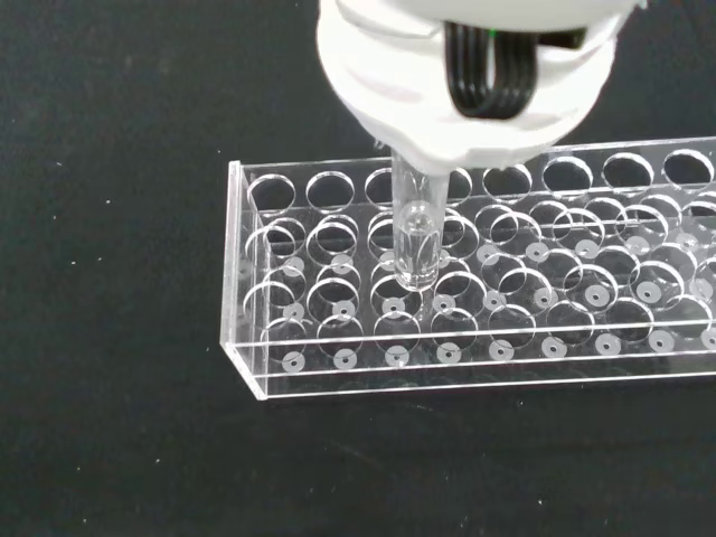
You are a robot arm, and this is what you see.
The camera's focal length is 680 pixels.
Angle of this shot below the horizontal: 63 deg
